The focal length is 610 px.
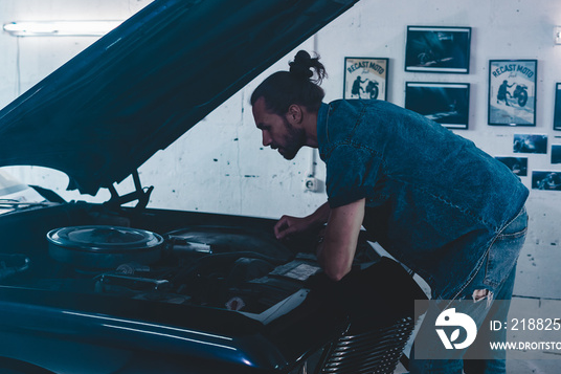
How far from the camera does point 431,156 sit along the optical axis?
165 centimetres

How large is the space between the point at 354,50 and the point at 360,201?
226 centimetres

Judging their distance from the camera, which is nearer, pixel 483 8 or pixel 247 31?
pixel 247 31

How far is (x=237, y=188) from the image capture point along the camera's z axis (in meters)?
3.83

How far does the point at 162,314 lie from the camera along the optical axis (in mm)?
1475

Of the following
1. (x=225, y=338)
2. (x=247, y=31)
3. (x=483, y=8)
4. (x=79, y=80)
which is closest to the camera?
(x=225, y=338)

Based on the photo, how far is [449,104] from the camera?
11.8 ft

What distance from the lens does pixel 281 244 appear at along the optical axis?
2.48 metres

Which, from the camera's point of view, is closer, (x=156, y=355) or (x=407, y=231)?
(x=156, y=355)

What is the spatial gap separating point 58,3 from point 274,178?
1.88m

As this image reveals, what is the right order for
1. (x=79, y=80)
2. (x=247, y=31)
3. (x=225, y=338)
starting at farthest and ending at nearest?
(x=247, y=31) > (x=79, y=80) > (x=225, y=338)

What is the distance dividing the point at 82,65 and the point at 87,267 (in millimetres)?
728

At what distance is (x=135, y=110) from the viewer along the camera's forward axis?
218cm

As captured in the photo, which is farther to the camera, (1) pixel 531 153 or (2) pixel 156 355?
(1) pixel 531 153

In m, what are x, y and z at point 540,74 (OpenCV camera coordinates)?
(1.47, -0.64, 3.51)

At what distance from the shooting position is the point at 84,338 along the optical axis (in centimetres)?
144

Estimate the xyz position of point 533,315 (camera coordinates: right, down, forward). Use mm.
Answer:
(1467, 748, 3619)

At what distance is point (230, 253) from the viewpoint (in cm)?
213

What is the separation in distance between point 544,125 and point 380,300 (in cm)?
221

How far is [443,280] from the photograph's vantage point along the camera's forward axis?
1.69 m

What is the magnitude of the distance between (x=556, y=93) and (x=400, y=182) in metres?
2.29

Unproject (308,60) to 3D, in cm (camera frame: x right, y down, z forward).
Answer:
(8, -37, 175)

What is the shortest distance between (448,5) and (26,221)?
260 centimetres
